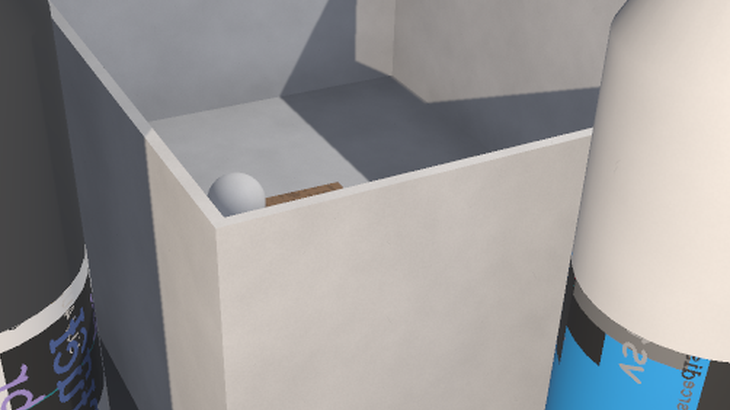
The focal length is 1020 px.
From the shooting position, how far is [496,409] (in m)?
0.421

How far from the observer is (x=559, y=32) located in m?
0.615

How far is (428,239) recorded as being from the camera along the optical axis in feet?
1.160

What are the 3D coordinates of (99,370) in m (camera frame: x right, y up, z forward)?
(-0.087, -0.054, 0.339)

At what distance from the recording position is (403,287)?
14.13 inches

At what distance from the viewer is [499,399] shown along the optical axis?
1.372ft

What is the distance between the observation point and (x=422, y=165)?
0.690 meters

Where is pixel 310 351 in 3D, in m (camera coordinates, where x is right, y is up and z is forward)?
(-0.019, -0.050, 0.352)

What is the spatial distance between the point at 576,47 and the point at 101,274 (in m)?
0.302

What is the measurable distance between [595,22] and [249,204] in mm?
221

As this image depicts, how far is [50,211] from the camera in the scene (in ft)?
0.949

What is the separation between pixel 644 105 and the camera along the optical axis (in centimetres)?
26.7
